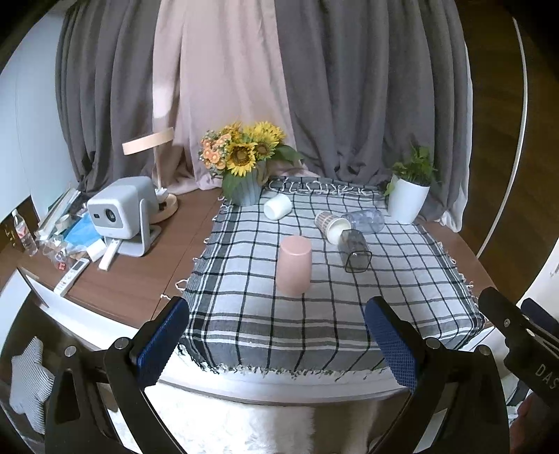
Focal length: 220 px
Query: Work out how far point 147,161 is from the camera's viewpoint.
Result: Around 31.7in
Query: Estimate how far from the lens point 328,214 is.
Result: Around 22.5in
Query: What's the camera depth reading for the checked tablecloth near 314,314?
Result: Around 15.3in
